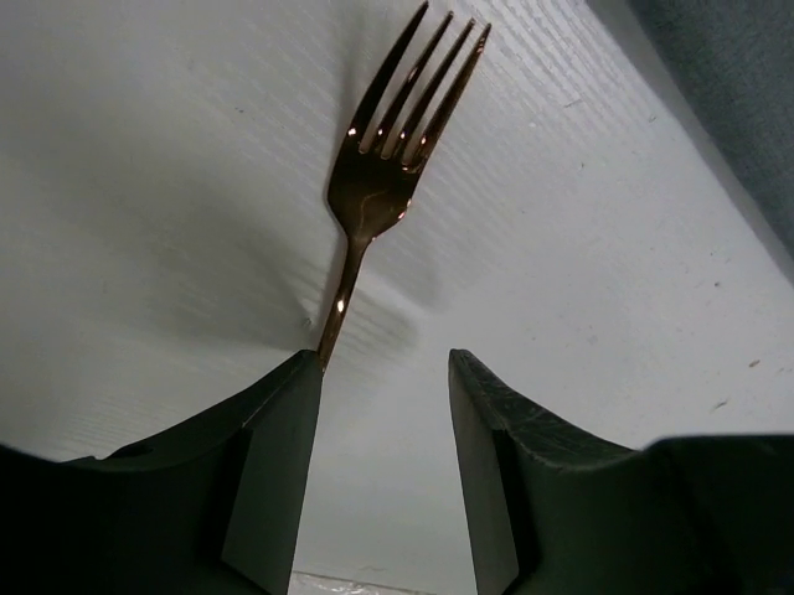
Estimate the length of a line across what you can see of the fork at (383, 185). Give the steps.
Actual span ≈ 2.2 cm
Opposite edges: (335, 163), (411, 199)
Span in the image = √((411 − 335)² + (199 − 163)²) = 84 px
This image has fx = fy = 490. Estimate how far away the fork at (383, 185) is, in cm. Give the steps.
Distance from the camera = focal length × actual span / span in the image = 490 × 2.2 / 84 = 12.8 cm
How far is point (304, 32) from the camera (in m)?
0.103
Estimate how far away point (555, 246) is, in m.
0.155
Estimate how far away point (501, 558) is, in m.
0.077
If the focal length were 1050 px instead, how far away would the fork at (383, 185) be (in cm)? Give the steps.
Distance from the camera = focal length × actual span / span in the image = 1050 × 2.2 / 84 = 27.5 cm
